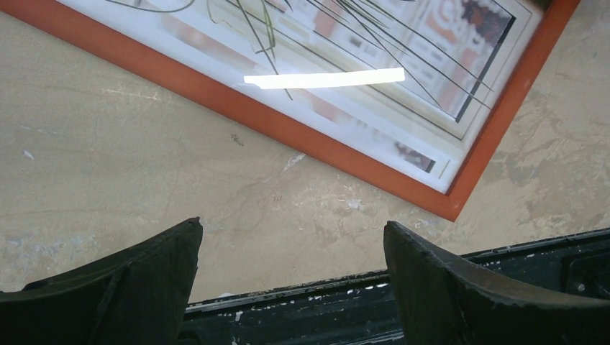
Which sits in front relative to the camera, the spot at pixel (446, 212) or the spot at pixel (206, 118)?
The spot at pixel (206, 118).
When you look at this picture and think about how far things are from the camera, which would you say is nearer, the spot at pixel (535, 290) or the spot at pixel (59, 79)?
The spot at pixel (535, 290).
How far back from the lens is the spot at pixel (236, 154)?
250 mm.
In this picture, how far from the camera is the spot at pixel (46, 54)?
207 mm.
